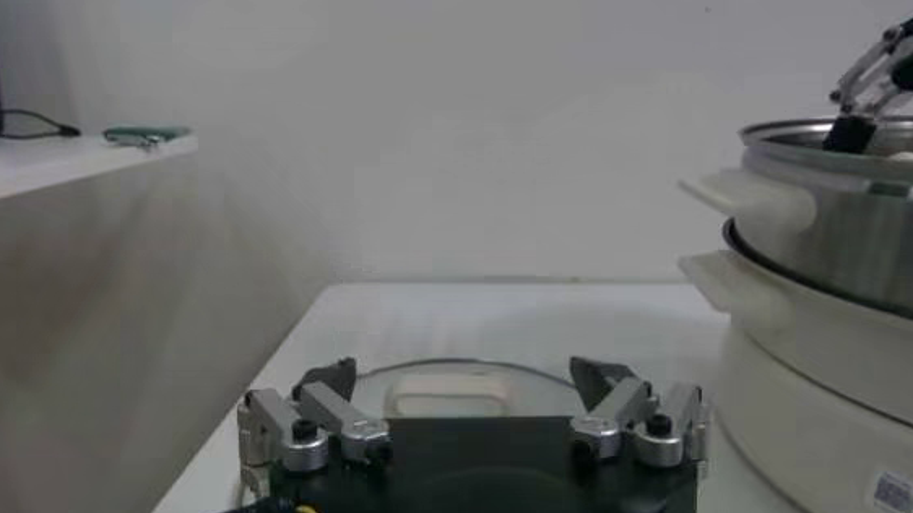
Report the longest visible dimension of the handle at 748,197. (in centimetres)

7.5

